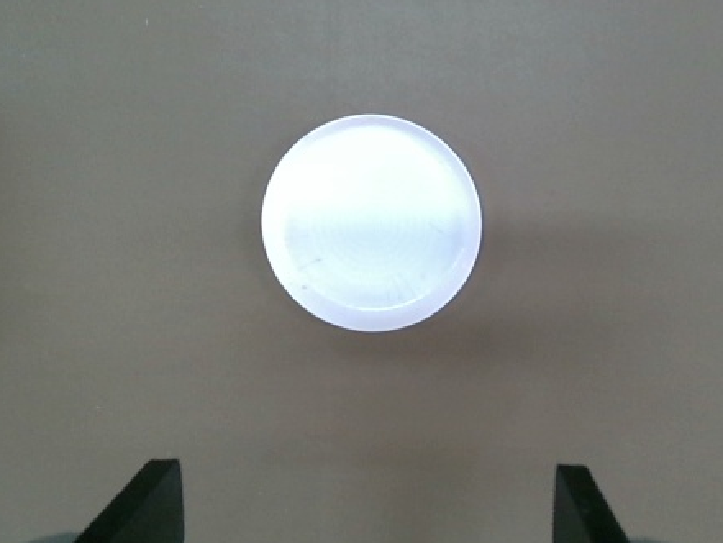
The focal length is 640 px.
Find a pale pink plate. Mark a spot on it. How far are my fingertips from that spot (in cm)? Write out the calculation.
Where the fingertips would meet: pixel (373, 480), depth ≈ 16.4 cm
Pale pink plate: pixel (369, 223), depth ≈ 55.0 cm
Forward = object depth - fingertip depth = 55.0 - 16.4 = 38.6 cm
Right of the fingertips ≈ -2.9 cm
Down from the fingertips ≈ -8.2 cm
Distance = √(forward² + right² + down²) = √(38.6² + (-2.9)² + (-8.2)²) = 39.6 cm
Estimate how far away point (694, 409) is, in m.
0.584
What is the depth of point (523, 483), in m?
0.600
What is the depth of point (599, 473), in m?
0.598
